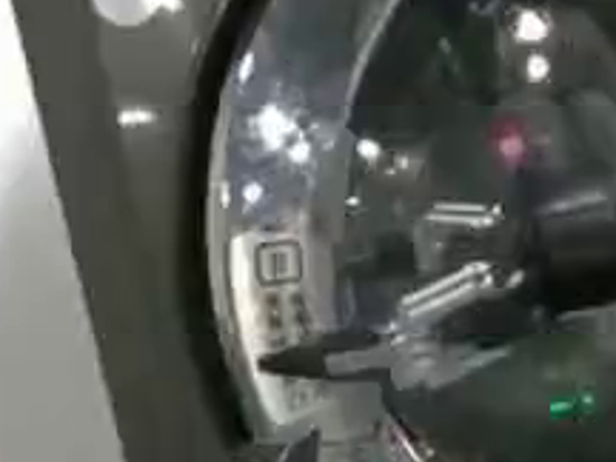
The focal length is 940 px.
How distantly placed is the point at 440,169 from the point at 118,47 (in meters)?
0.199

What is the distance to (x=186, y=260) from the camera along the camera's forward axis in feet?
1.807

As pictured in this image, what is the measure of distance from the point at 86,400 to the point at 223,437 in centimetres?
83.0

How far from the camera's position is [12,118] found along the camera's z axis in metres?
1.322

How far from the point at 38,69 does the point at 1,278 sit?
0.798 m

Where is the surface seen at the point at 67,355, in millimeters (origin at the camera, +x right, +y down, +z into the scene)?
(-313, 165, 1321)

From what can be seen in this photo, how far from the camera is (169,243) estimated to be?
0.551m

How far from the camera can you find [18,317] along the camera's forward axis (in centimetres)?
131.5

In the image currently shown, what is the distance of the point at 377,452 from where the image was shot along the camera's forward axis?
20.68 inches

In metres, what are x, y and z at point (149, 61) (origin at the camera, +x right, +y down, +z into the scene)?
(-0.086, -0.095, 0.548)

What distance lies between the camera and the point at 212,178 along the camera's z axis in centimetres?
53.7

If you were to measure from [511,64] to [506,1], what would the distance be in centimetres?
4.1

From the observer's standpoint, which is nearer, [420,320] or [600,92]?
[420,320]

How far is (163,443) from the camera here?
555 millimetres

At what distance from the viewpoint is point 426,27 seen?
1.890 ft

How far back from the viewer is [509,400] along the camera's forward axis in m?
0.595

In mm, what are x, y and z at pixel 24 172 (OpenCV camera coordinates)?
(-368, -77, 1323)

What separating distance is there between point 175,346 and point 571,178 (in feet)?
0.850

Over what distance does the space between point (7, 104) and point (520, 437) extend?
946 mm

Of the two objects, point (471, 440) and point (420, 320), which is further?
point (471, 440)
